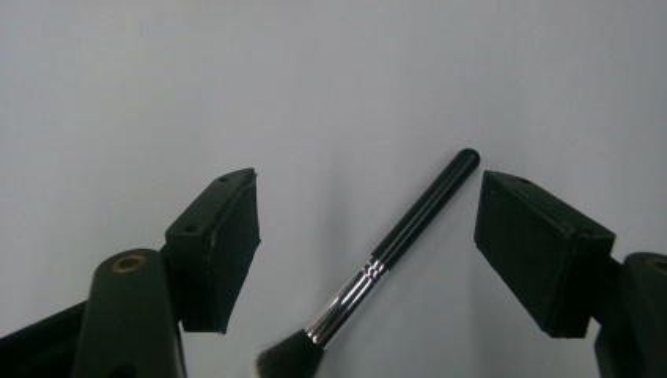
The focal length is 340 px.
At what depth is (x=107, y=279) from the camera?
64mm

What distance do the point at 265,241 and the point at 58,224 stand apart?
118 mm

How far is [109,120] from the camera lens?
202 millimetres

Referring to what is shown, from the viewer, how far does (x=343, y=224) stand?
17.7 centimetres

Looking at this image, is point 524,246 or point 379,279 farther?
point 379,279

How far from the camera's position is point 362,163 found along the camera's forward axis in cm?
18.4

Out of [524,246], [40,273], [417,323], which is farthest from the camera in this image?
[40,273]

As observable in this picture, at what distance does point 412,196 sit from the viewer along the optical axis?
0.18m

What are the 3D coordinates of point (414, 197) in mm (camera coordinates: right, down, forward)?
(42, 4, 177)

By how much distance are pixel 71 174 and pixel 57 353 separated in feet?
0.57

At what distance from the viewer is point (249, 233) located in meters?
0.09

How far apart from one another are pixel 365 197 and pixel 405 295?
0.05 metres

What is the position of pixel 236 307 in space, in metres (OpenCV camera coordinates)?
(-0.049, 0.059, 0.171)

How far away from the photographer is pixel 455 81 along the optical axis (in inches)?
7.55

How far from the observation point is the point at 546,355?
0.15 m

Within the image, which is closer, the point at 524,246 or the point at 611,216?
the point at 524,246

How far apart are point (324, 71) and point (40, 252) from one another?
0.614 ft
